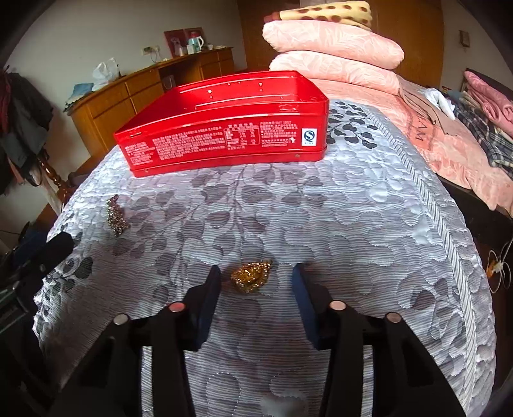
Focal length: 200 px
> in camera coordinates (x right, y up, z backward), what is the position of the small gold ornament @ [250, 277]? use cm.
[-0.4, -3.7, -12.0]
